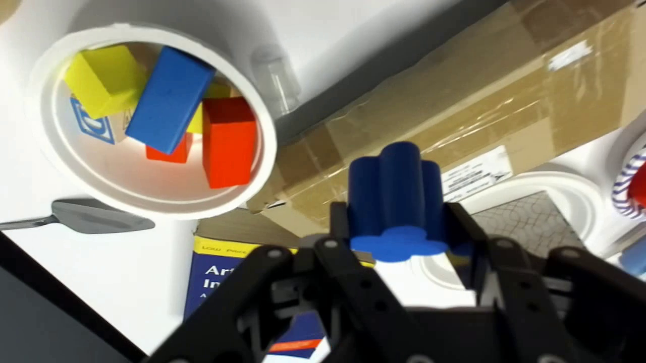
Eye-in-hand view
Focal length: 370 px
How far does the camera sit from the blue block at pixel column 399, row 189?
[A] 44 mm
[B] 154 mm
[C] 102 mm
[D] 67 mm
B

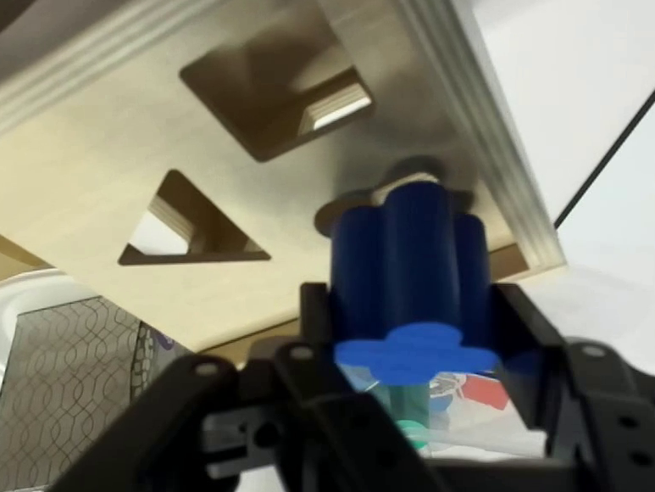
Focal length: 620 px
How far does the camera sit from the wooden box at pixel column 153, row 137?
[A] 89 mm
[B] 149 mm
B

